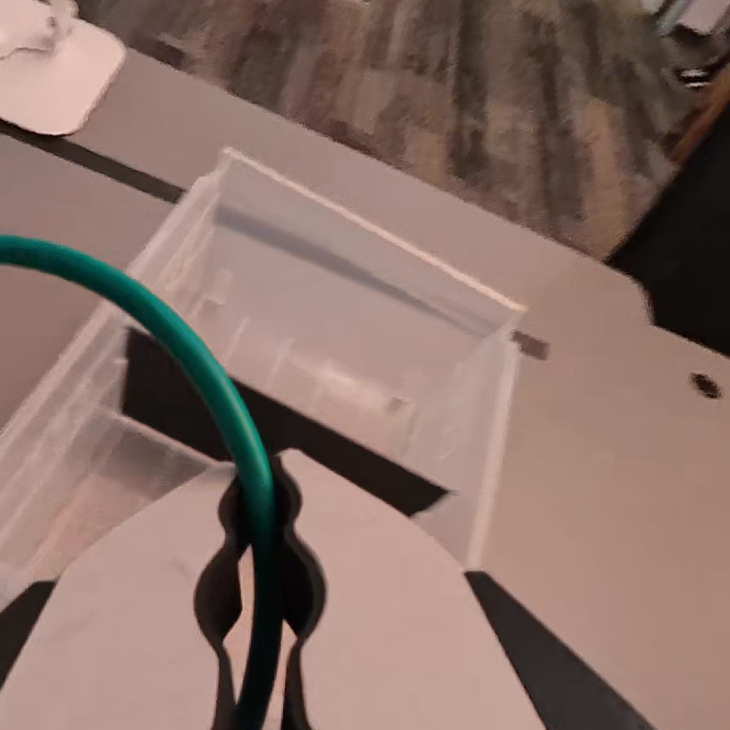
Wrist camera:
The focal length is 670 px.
Question: From where this photo was taken, how far away is the point at (325, 222)? Report lengths in inches. Answer in a sentence.
Answer: The point at (325, 222) has a depth from the camera of 17.6 inches.

Question: Please report the distance between the lens and the point at (160, 556). Report lengths in inches. Answer in a sentence.
Answer: Measured from the camera, the point at (160, 556) is 3.7 inches away.

Question: Estimate the distance that separates the point at (160, 556) and the point at (689, 590). Report lengths in inches. Answer in a sentence.
Answer: The Euclidean distance from the point at (160, 556) to the point at (689, 590) measures 22.0 inches.

Question: Of the point at (535, 275) and the point at (586, 566), which has the smaller depth? Answer in a sentence.
Answer: For the point at (535, 275) versus the point at (586, 566), closer to the camera is the point at (586, 566).

Question: Which is nearer in depth, the point at (689, 590) or the point at (80, 267)? Answer in a sentence.
Answer: Of the point at (80, 267) and the point at (689, 590), the one nearer the lens is the point at (80, 267).

Question: What is the depth value of the point at (3, 614)? Report lengths in inches. Answer in a sentence.
Answer: The point at (3, 614) sits 3.1 inches from the camera.

Question: What is the true 3D distance from the point at (325, 222) to the point at (3, 614)? Report lengths in inches. Answer in a sentence.
Answer: The distance from the point at (325, 222) to the point at (3, 614) is 15.2 inches.

